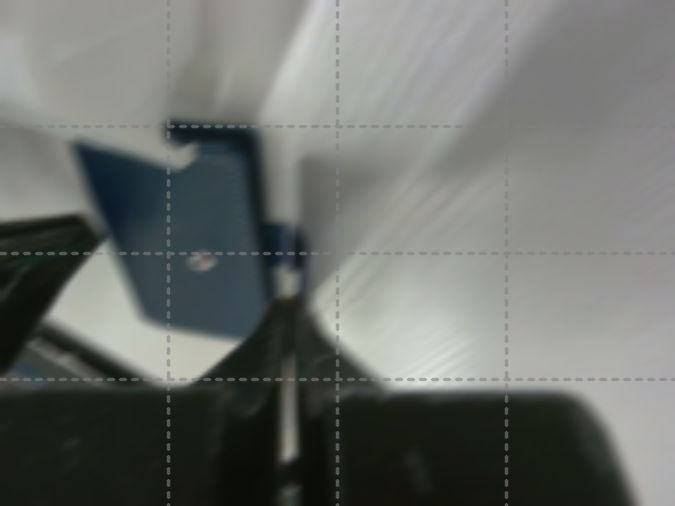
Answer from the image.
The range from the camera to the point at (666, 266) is 15 centimeters.
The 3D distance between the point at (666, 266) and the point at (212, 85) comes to 16 centimeters.
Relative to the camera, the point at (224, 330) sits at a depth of 22 centimeters.
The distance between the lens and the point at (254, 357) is 9 centimeters.
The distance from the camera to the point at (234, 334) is 22 centimeters.
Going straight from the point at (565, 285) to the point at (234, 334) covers 14 centimeters.
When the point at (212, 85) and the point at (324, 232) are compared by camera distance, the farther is the point at (324, 232).
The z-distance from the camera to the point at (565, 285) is 17 centimeters.
